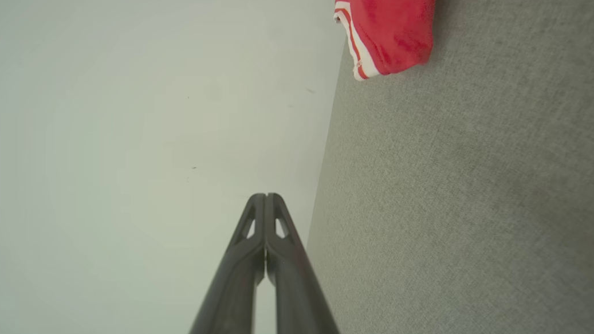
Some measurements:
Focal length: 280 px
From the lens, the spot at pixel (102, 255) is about 62cm away.
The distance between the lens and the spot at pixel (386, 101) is 23cm.
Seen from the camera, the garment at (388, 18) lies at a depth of 17cm.
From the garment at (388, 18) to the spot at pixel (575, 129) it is 11cm.
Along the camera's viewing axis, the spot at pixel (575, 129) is 11cm out.
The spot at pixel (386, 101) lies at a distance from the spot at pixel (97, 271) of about 75cm.
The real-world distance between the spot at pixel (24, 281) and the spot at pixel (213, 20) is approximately 76cm.
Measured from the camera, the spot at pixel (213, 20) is 45cm away.
